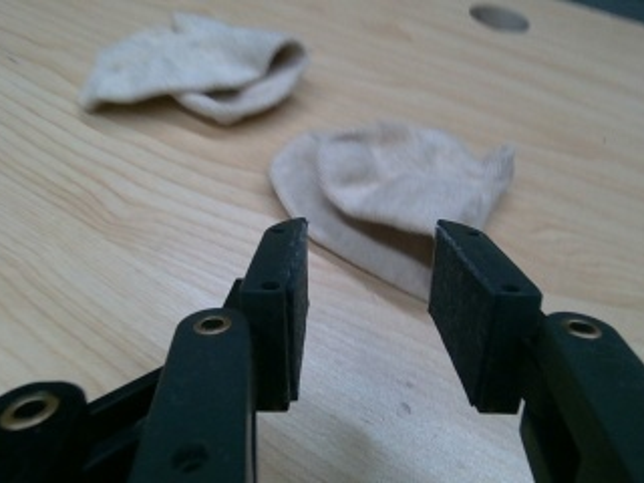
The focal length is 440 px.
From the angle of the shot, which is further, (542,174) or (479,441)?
(542,174)

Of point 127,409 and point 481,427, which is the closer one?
point 127,409

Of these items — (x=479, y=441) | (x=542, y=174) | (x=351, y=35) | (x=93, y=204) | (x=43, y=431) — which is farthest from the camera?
(x=351, y=35)

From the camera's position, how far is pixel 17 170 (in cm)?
18.7

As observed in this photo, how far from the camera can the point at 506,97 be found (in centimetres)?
26.8

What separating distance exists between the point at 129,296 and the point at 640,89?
0.345 metres

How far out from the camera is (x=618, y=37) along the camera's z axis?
1.139ft

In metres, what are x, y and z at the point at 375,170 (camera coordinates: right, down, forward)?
(0.023, -0.031, 0.188)

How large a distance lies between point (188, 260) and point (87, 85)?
4.67 inches

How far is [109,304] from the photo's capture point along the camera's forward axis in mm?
153

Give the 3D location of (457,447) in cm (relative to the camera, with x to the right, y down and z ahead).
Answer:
(4.2, 6.4, 13.4)

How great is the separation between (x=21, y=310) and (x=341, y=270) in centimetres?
11.1

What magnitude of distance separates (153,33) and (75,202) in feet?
0.413

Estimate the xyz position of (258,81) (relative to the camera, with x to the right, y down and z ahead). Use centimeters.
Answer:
(-3.3, -8.4, 23.0)

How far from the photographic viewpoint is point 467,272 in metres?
0.082

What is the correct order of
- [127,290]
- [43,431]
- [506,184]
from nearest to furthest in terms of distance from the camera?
[43,431] → [127,290] → [506,184]

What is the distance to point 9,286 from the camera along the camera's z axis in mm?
153

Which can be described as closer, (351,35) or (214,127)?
(214,127)

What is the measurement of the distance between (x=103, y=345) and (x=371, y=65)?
0.221 meters

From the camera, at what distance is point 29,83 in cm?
22.5

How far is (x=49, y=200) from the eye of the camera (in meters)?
0.179

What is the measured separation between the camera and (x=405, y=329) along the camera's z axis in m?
0.158

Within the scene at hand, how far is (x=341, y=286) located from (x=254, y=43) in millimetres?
147
